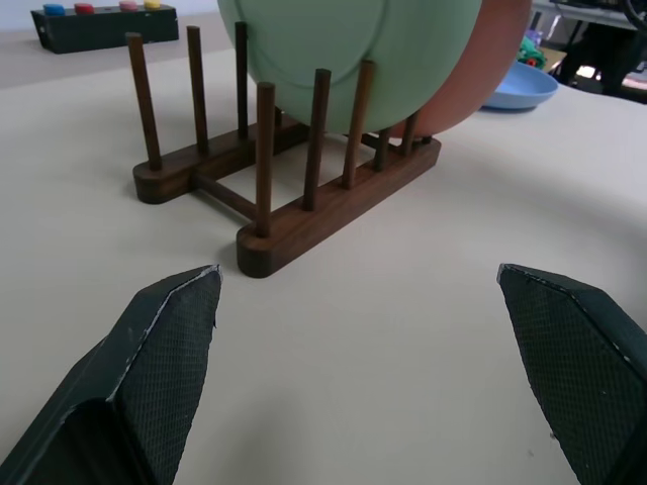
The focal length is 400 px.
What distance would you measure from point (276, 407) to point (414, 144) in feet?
0.812

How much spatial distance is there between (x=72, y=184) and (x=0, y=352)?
0.135 meters

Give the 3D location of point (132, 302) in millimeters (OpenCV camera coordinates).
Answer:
(-35, 11, 74)

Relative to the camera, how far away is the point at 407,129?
0.987 ft

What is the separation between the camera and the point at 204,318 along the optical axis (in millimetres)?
91

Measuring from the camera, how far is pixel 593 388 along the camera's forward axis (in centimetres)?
6.7

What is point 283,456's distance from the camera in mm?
139

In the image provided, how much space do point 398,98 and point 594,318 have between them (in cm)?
18.8

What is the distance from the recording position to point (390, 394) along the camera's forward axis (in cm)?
16.6

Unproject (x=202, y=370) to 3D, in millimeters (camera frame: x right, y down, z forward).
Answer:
(-27, 28, 89)

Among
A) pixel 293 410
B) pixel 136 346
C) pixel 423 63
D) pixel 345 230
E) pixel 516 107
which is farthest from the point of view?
pixel 516 107

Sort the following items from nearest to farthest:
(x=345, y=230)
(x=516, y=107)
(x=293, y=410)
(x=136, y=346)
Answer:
1. (x=136, y=346)
2. (x=293, y=410)
3. (x=345, y=230)
4. (x=516, y=107)

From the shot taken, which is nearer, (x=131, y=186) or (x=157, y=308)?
(x=157, y=308)

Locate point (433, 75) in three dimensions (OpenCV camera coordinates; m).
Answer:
(0.059, -0.092, 0.217)

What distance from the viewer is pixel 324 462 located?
14.0 centimetres

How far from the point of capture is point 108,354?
62 mm

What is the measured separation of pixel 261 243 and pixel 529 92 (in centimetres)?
50.7

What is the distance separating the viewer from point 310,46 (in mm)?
244

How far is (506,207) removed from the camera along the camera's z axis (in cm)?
30.6

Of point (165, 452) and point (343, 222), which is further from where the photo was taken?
point (343, 222)

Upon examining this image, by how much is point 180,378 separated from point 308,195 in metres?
0.170

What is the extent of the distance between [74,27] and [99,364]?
577mm
